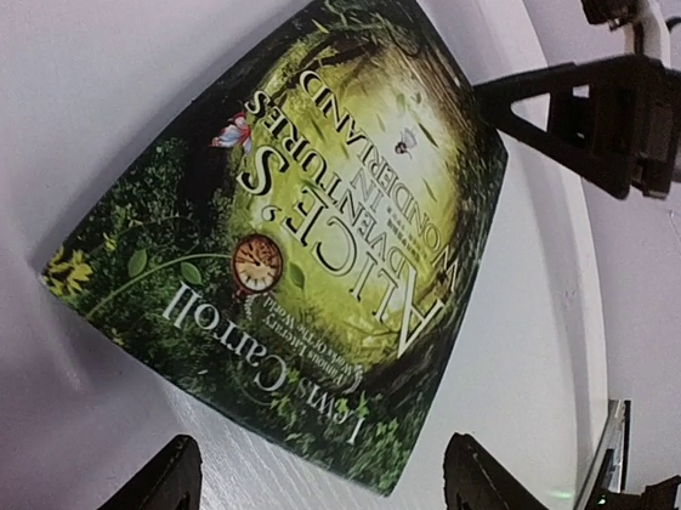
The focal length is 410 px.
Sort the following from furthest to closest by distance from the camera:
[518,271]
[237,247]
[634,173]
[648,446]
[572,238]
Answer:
[648,446], [572,238], [518,271], [634,173], [237,247]

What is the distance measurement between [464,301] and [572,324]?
0.832 feet

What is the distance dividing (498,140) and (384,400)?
0.572 ft

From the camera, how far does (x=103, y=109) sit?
3.95 inches

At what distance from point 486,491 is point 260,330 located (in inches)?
2.95

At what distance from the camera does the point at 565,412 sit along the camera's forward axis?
0.351 metres

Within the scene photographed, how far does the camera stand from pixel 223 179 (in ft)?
0.370

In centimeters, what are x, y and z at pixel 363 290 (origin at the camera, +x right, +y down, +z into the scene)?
(0.8, 1.3, 14.7)

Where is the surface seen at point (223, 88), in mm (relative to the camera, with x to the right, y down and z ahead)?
(-35, -50, 115)

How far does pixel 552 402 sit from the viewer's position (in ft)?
1.056

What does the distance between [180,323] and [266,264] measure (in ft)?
0.104

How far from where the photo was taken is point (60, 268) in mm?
81

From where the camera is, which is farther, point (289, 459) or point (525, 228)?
point (525, 228)

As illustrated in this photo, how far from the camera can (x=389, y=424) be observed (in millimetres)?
151

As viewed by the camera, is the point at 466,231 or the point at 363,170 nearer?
the point at 363,170

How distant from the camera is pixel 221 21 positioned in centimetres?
12.8

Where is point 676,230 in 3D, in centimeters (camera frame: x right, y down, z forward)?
(42.5, -2.8, 40.3)

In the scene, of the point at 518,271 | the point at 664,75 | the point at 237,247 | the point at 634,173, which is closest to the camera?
the point at 237,247

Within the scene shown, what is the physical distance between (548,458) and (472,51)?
1.151 feet

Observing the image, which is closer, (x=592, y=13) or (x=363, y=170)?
(x=363, y=170)

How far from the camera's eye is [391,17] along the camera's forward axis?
178 mm

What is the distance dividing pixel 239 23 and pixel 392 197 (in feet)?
0.294

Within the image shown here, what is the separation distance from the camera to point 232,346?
0.364ft
